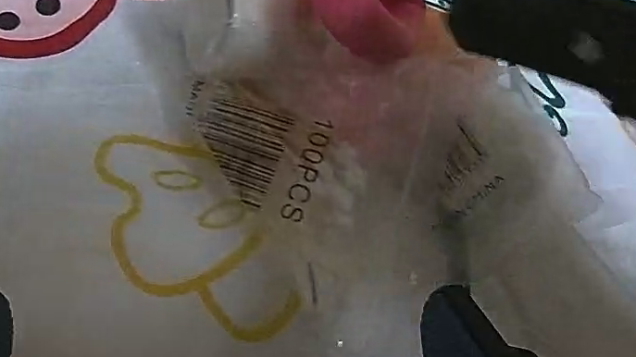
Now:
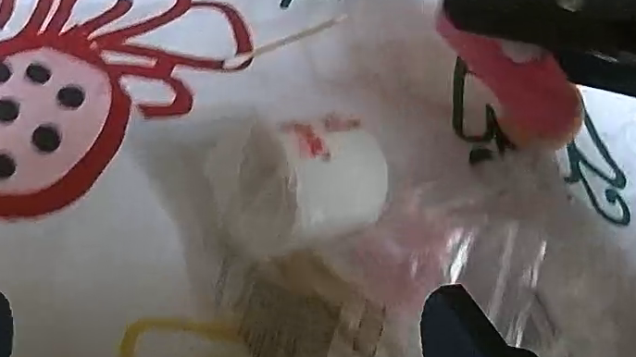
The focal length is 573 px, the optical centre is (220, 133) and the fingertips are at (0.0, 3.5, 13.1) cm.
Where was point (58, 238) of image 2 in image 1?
[52, 72]
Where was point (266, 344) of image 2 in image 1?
[224, 150]
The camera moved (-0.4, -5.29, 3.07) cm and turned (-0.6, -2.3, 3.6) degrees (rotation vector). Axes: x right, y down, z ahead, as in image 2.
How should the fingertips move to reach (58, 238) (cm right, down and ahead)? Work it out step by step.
In image 1: (52, 72)
Lens distortion: small
Corrected for the turn = (52, 72) rotated by (0.6, 2.3, -3.6) degrees = (73, 76)
Disparity in y = 76 - 238 = -162 px
Pixels from centre = 76 - 133 = -57 px
Depth = (focal length × move down - pixels from centre × move ahead) / disparity = (573 × (-5.29) - (-57) × 3.07) / (-162) = (-3031.17 - (-174.99)) / (-162) = -2856.18 / (-162) = 17.6 cm
Right of the camera ≈ -5.2 cm
Down from the camera ≈ 3.4 cm
Offset = (right, down, depth) - fingertips = (-5.2, 3.4, 17.6) - (0.0, 3.5, 13.1) = (-5.2, -0.1, 4.5) cm
If I closed now, would that point be between the fingertips? no
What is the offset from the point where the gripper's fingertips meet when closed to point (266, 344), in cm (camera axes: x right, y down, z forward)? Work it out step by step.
In image 1: (224, 150)
Lens distortion: small
Corrected for the turn = (224, 150) rotated by (0.6, 2.3, -3.6) degrees = (248, 143)
Disparity in y = 143 - 344 = -201 px
Pixels from centre = 143 - 133 = 10 px
Depth = (focal length × move down - pixels from centre × move ahead) / disparity = (573 × (-5.29) - 10 × 3.07) / (-201) = (-3031.17 - 30.7) / (-201) = -3061.87 / (-201) = 15.2 cm
Right of the camera ≈ 1.3 cm
Down from the camera ≈ 5.9 cm
Offset = (right, down, depth) - fingertips = (1.3, 5.9, 15.2) - (0.0, 3.5, 13.1) = (1.3, 2.4, 2.1) cm
If I closed now, would that point be between the fingertips? no
